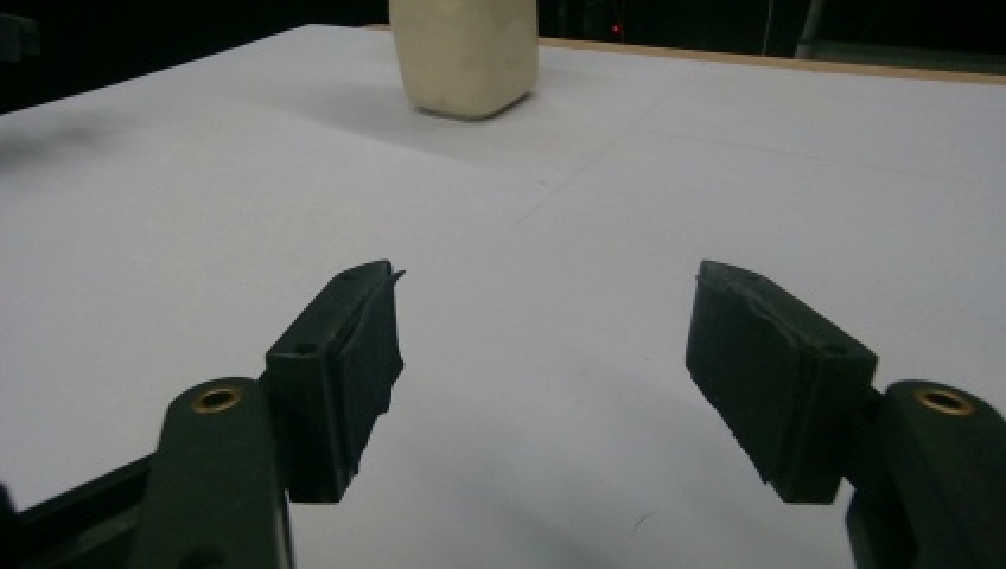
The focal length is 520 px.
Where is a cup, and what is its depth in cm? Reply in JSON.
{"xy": [466, 55], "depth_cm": 31.8}
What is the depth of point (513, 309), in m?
0.198
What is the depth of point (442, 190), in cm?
27.7
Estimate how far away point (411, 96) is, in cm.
36.2
